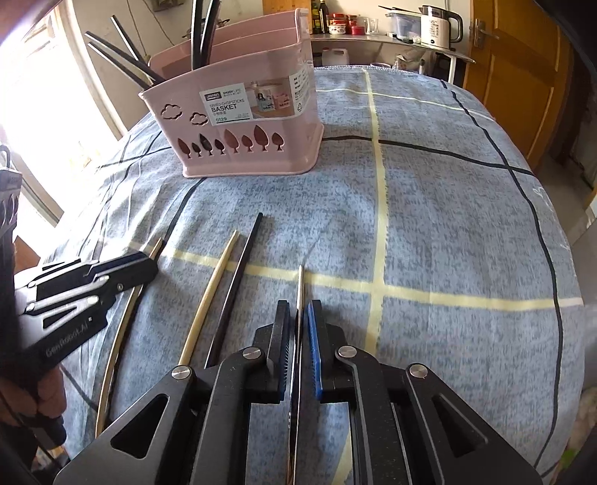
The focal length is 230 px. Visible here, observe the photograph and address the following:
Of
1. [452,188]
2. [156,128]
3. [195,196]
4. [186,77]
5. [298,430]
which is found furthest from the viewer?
[156,128]

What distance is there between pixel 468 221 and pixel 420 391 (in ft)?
0.460

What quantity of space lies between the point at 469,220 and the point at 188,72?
23.9 centimetres

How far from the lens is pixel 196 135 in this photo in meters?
0.176

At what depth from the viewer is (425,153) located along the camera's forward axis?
18.4 centimetres

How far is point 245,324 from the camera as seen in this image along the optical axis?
12.8cm

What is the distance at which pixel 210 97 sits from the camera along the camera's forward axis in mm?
139

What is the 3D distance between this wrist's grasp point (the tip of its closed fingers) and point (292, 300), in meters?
0.009

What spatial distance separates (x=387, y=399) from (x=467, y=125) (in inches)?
13.28

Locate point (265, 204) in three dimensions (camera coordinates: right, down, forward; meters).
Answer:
(-0.024, -0.036, 0.176)

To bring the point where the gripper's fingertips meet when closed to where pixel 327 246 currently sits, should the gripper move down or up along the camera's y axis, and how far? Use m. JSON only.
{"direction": "up", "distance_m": 0.039}

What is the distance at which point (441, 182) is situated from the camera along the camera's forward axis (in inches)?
6.34

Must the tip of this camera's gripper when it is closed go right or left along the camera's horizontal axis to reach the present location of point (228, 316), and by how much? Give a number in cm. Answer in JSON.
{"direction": "left", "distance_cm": 4.3}

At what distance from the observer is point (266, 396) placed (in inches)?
2.47

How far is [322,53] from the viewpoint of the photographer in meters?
0.993

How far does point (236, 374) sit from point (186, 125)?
19.9cm

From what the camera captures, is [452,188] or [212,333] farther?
[452,188]

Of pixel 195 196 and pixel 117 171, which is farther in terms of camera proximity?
pixel 117 171

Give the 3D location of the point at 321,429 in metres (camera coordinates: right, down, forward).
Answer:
(0.012, 0.091, 0.090)

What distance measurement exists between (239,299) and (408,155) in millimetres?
189

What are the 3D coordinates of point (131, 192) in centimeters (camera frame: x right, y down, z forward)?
(-20.6, -7.3, 22.6)

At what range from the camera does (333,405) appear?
0.096 m

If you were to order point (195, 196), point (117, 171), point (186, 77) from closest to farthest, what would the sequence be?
1. point (186, 77)
2. point (195, 196)
3. point (117, 171)

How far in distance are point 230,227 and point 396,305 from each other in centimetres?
12.8

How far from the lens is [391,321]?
0.115 meters

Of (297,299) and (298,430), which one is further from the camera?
(297,299)

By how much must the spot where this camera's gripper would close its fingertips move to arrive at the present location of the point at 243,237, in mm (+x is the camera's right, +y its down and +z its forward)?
(-40, -46, 34)
